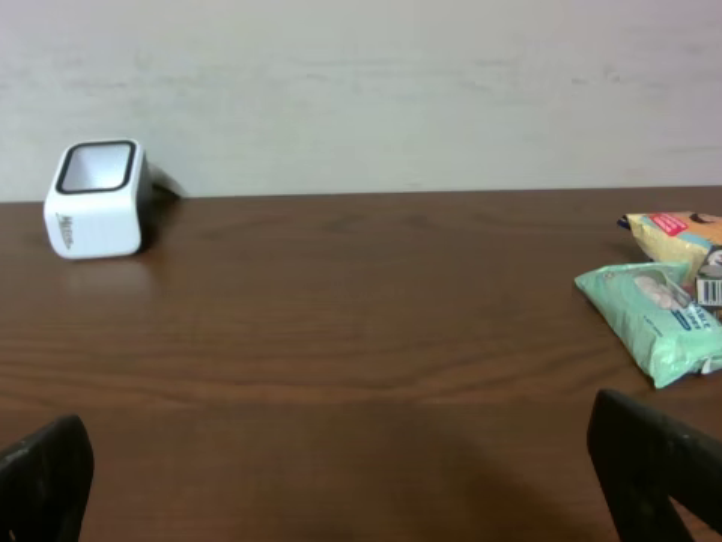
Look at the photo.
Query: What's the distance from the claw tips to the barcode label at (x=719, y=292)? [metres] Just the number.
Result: 0.355
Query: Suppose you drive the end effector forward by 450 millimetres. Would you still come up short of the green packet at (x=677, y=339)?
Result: no
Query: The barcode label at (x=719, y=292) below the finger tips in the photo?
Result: no
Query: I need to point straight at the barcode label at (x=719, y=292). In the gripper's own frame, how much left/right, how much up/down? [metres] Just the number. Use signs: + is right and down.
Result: (0.265, 0.080)
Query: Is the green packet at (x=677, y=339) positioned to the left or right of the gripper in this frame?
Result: right
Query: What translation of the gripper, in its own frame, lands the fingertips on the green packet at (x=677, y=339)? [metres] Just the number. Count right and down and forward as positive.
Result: (0.232, 0.105, 0.203)
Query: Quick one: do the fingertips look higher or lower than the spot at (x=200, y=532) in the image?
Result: higher
